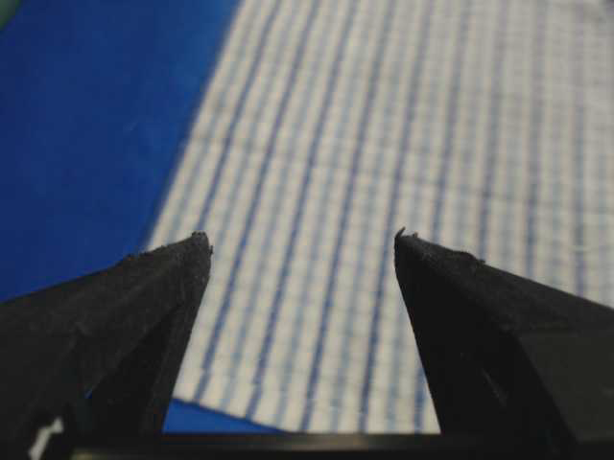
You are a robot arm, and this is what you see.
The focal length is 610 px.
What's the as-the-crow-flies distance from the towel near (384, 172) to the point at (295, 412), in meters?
0.157 m
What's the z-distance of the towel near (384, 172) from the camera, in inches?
14.7 in
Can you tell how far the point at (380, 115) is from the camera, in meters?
0.397 m
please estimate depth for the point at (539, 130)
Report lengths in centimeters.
39.0 cm
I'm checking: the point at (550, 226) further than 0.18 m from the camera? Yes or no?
Yes
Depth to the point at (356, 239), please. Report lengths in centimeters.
34.7 cm
